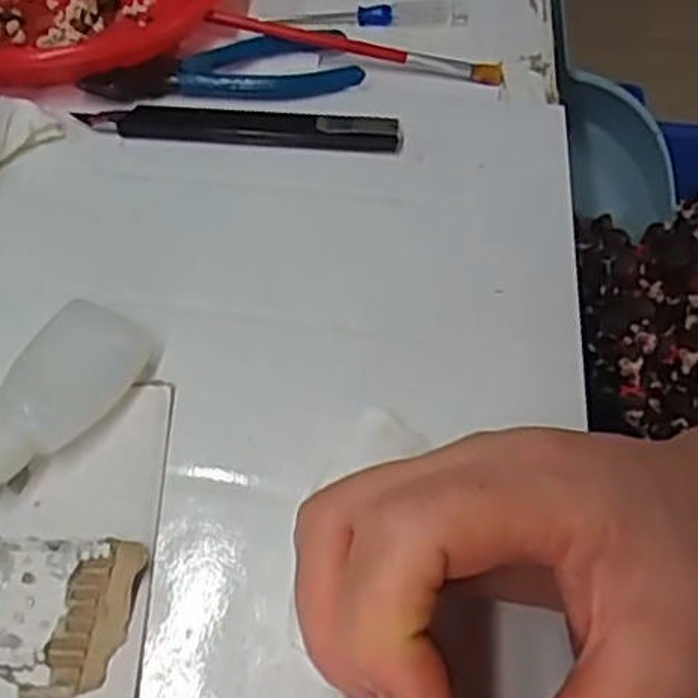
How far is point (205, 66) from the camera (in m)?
0.405
